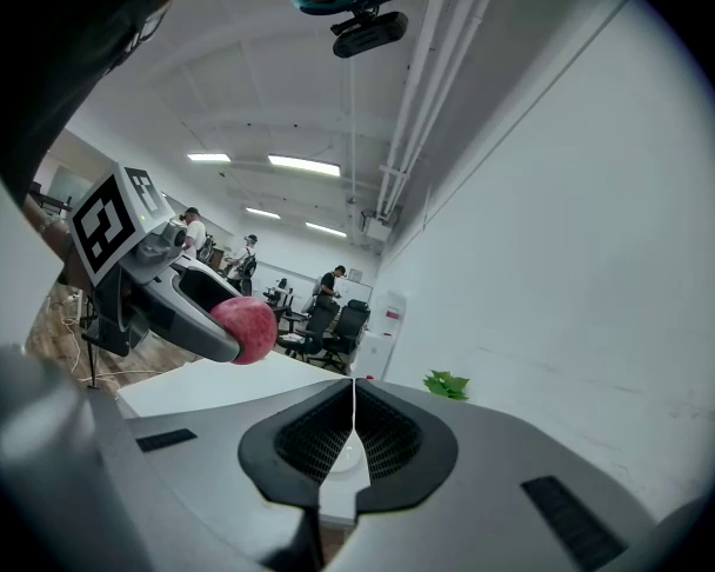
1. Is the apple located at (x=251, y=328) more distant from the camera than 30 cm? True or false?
false
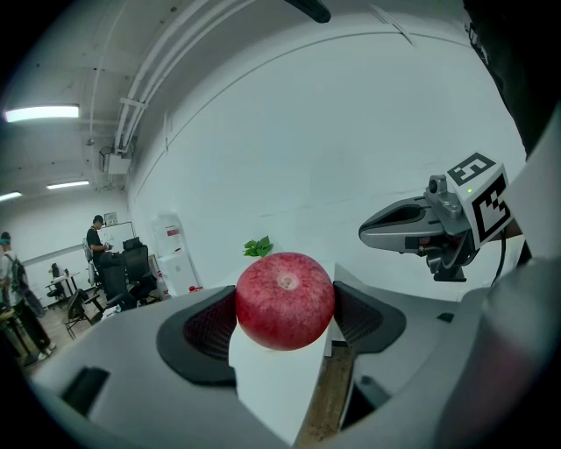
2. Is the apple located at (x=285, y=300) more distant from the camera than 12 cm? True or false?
false
